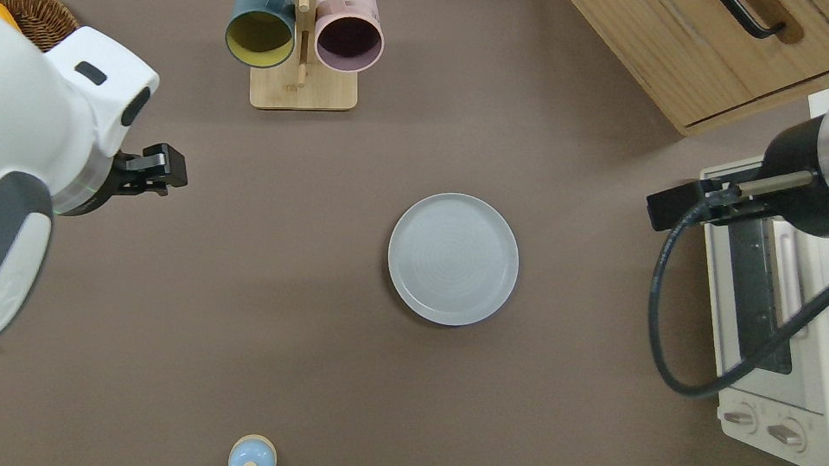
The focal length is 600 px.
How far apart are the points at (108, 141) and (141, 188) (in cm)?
13.4
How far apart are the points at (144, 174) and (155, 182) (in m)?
0.01
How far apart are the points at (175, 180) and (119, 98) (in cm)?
13.6
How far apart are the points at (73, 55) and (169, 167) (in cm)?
12.5
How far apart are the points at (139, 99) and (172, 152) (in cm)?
10.6
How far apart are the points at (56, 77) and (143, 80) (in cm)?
9.3
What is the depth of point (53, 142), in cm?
31.4
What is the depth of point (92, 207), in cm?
44.9
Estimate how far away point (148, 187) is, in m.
0.52
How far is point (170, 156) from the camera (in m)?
0.50
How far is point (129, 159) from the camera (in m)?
0.49
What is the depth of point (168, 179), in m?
0.51
